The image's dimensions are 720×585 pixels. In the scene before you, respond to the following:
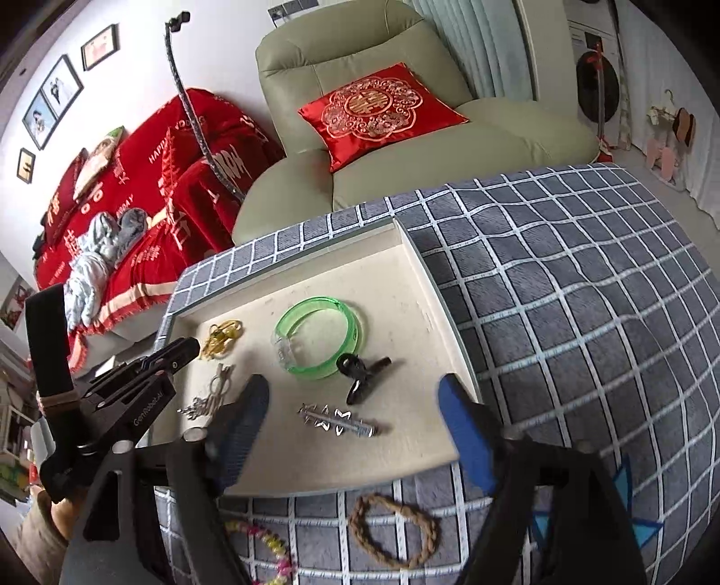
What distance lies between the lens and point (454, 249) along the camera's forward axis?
246 millimetres

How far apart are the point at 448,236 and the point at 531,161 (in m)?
0.422

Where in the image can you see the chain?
(212, 396)

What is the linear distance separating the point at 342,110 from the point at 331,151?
0.460 feet

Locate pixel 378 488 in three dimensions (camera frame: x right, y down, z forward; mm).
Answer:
(17, 118, 152)

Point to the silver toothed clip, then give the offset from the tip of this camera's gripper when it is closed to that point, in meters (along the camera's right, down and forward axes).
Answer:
(338, 421), offset (-0.011, 0.043, 0.053)

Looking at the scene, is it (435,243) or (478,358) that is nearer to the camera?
(478,358)

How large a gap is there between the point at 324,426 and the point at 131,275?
1.117 m

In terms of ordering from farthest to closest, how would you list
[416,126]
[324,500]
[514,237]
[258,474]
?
[416,126]
[514,237]
[258,474]
[324,500]

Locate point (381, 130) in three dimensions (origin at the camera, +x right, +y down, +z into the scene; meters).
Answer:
(0.077, -0.469, 0.623)

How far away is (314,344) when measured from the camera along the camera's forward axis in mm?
234

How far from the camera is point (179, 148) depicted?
704 millimetres

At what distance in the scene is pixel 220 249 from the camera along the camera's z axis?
784 mm

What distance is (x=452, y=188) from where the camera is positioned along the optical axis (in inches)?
11.57

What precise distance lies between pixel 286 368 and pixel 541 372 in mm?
192

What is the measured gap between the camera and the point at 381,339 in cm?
21.6

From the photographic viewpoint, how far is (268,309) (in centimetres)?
28.0

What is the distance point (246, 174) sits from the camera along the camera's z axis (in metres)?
0.955

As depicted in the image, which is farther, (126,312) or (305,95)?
(126,312)
